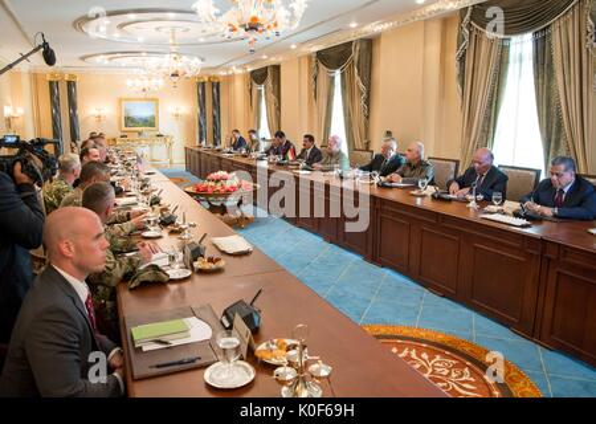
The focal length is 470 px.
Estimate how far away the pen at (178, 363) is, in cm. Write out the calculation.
Edge pixels: (149, 366), (200, 359)
Actual span across the line of sight ≈ 18.1 cm
Span in the image = sqrt((200 - 149)^2 + (366 - 359)^2) = 51 px
Distance from the camera = focal length * actual span / span in the image = 470 * 18.1 / 51 = 166.8 cm
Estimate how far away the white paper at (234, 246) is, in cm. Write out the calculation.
Edge pixels: (211, 239), (252, 250)
Actual span across the line of sight ≈ 28.3 cm
Span in the image = sqrt((252 - 211)^2 + (250 - 239)^2) = 42 px
Distance from the camera = focal length * actual span / span in the image = 470 * 28.3 / 42 = 316.7 cm
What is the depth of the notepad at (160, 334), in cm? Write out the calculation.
Edge pixels: (131, 337), (189, 326)
Actual span across the line of sight ≈ 22.8 cm
Span in the image = sqrt((189 - 131)^2 + (337 - 326)^2) = 59 px
Distance from the camera = focal length * actual span / span in the image = 470 * 22.8 / 59 = 181.6 cm
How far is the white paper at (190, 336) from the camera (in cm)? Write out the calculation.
Edge pixels: (141, 346), (212, 333)
Actual span across the line of sight ≈ 28.7 cm
Span in the image = sqrt((212 - 141)^2 + (346 - 333)^2) = 72 px
Distance from the camera = focal length * actual span / span in the image = 470 * 28.7 / 72 = 187.3 cm
